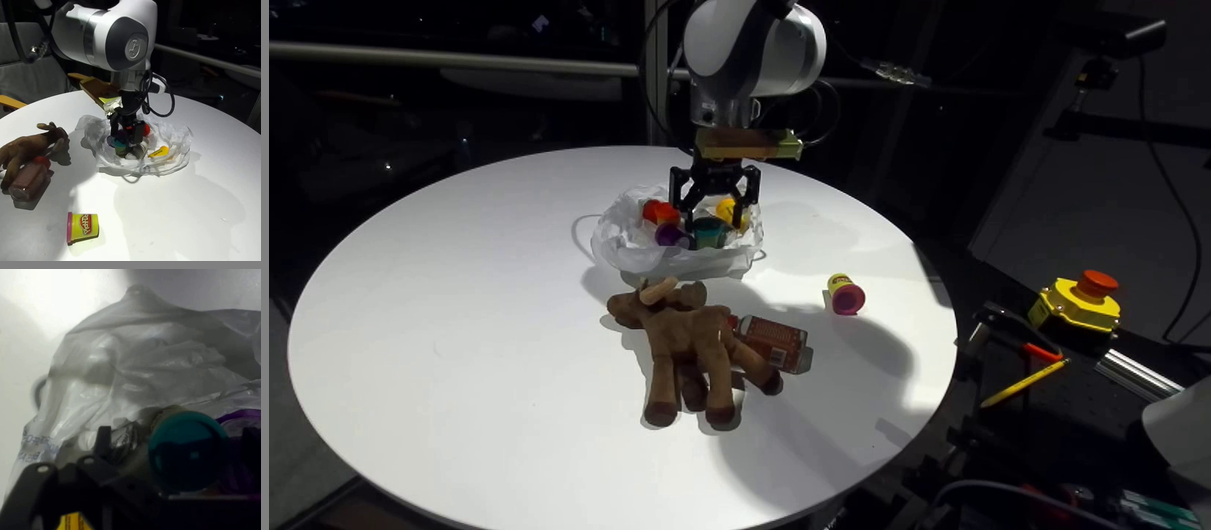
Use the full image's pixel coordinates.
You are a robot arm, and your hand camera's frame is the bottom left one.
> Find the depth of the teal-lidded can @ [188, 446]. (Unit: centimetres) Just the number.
15.8
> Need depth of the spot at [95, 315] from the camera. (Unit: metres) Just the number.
0.186
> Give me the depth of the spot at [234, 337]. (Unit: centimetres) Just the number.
17.1
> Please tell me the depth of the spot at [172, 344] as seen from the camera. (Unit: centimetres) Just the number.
17.0
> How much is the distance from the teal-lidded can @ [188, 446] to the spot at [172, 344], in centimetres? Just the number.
6.5
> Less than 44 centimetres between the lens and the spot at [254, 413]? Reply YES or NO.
YES
